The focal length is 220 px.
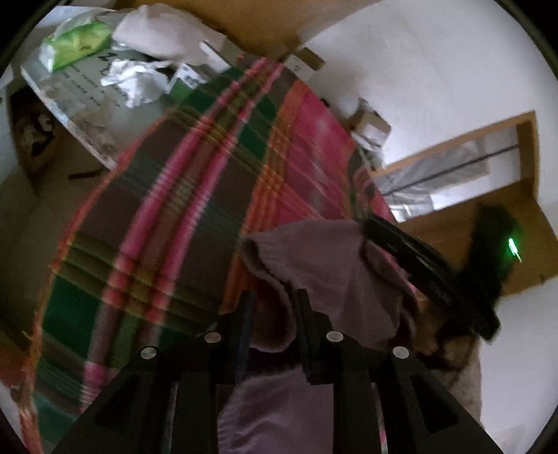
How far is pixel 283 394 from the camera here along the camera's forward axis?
0.141 metres

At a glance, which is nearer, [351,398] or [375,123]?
[351,398]

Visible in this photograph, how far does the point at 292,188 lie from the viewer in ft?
0.751

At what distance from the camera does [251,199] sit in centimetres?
18.1

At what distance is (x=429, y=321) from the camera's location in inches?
6.81

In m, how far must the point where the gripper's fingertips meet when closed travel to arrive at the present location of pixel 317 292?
0.053

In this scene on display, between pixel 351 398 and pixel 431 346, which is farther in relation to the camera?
pixel 431 346

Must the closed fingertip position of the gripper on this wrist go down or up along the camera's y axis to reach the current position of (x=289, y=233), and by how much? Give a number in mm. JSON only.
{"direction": "up", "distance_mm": 40}

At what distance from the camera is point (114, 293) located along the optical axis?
0.287 feet

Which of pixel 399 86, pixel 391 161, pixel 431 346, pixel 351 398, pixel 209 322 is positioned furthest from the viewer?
pixel 391 161

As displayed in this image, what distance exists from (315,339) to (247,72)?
0.290 m

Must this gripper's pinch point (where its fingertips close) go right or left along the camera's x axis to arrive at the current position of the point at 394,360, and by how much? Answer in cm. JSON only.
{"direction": "right", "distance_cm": 4.3}

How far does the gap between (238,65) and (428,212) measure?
7.298 ft

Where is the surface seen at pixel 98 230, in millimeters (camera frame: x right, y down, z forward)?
(-99, -5, 89)

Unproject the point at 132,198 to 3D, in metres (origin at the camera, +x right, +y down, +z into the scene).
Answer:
(-0.088, -0.025, 0.107)

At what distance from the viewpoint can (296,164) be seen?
24.9 cm

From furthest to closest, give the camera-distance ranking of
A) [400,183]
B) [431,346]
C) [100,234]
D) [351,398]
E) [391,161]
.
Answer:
1. [400,183]
2. [391,161]
3. [431,346]
4. [100,234]
5. [351,398]

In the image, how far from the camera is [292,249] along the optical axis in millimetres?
172

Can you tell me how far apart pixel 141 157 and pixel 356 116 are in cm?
125.3

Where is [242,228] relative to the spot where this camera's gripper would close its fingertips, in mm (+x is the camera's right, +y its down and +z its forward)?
(-27, -43, 36)

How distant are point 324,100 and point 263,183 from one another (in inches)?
47.47

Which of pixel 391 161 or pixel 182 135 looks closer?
pixel 182 135

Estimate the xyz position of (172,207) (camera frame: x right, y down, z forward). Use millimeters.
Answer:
(-68, -21, 126)

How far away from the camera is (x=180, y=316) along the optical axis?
11.4 centimetres

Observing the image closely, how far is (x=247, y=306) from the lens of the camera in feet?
0.329

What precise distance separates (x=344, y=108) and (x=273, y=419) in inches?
54.75

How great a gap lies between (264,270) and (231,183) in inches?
2.92
